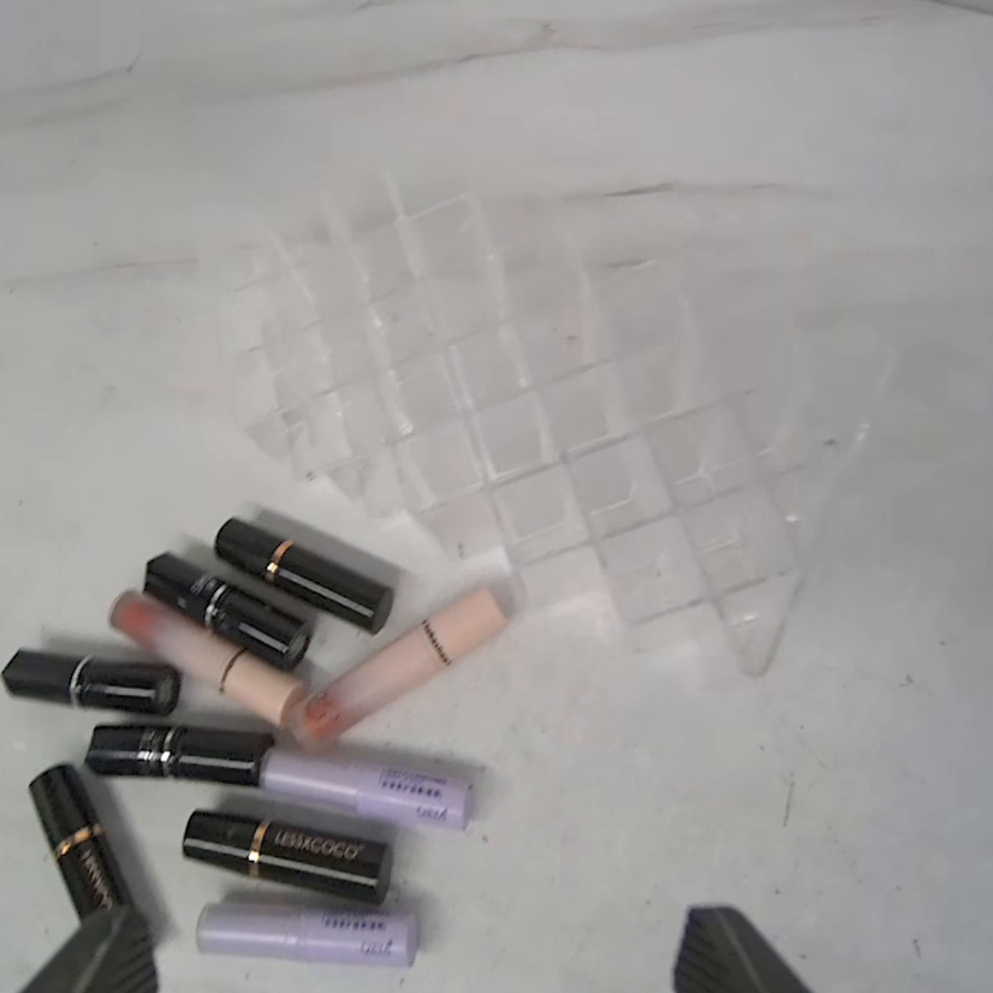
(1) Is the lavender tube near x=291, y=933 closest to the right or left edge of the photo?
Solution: left
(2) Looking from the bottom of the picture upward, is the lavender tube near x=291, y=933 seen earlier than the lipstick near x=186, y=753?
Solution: yes
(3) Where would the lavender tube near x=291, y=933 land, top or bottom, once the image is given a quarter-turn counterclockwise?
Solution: bottom
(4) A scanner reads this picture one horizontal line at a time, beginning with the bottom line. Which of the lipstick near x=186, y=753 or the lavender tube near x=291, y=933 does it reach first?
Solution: the lavender tube
